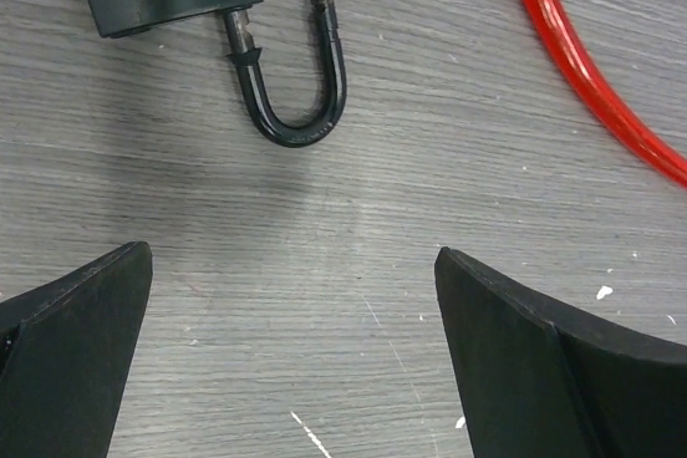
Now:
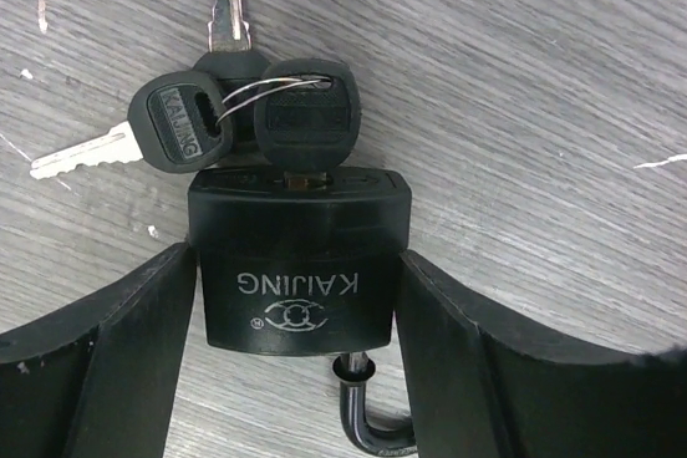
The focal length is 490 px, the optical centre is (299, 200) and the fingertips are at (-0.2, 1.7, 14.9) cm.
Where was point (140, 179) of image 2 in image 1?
out of view
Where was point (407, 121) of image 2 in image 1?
out of view
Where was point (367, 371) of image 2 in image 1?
[257, 52]
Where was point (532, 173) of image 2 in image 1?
out of view
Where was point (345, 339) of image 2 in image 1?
out of view
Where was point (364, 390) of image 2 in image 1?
[259, 72]
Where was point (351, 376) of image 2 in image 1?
[244, 56]
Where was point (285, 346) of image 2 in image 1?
[171, 8]
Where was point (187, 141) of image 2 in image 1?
out of view
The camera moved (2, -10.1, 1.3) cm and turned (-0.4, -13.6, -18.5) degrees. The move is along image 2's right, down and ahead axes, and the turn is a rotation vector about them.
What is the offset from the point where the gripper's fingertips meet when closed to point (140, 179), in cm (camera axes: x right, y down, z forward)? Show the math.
In image 1: out of view, so can't triangulate
Depth ≈ 14.5 cm
Right of the camera = (x - centre x) · depth / focal length = (140 - 299) · 14.5 / 490 = -4.7 cm
Down from the camera = (y - centre y) · depth / focal length = (179 - 200) · 14.5 / 490 = -0.6 cm
From the fingertips = (right, down, depth) - fingertips = (-4.7, -0.6, 14.5) - (-0.2, 1.7, 14.9) = (-4.5, -2.3, -0.4) cm
Is that point where the fingertips would close? maybe
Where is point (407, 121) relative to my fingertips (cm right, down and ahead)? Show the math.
In image 1: out of view, so can't triangulate
Depth ≈ 14.0 cm
Right of the camera = (x - centre x) · depth / focal length = (407 - 299) · 14.0 / 490 = 3.1 cm
Down from the camera = (y - centre y) · depth / focal length = (121 - 200) · 14.0 / 490 = -2.3 cm
From the fingertips = (right, down, depth) - fingertips = (3.1, -2.3, 14.0) - (-0.2, 1.7, 14.9) = (3.3, -4.0, -0.9) cm
Is that point where the fingertips would close? no
